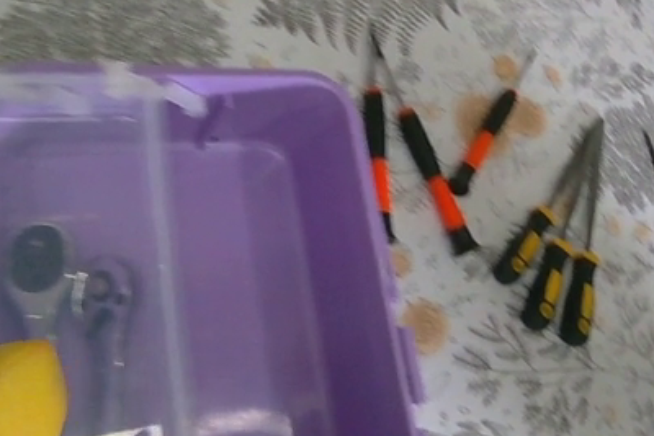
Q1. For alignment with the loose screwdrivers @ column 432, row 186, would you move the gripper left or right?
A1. Right.

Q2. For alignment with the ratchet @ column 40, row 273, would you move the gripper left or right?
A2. Left.

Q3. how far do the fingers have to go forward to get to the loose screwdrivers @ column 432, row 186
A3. 26.1 cm.

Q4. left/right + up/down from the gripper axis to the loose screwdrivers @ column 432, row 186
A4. 3.5 cm right; 12.3 cm down.

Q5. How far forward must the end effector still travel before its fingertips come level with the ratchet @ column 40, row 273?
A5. 14.0 cm.

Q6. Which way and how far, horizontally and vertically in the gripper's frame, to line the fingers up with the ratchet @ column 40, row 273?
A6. 13.8 cm left; 9.4 cm down.

